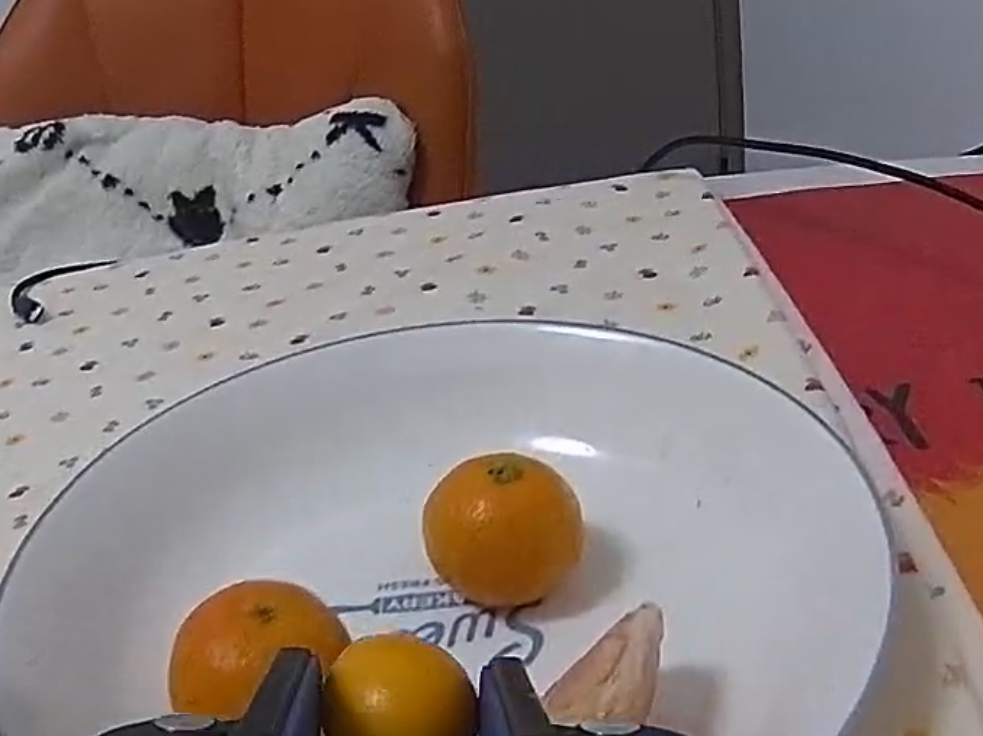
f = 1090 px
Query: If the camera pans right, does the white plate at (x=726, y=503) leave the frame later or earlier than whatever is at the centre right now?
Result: later
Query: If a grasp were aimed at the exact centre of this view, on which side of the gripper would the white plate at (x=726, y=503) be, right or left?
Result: right
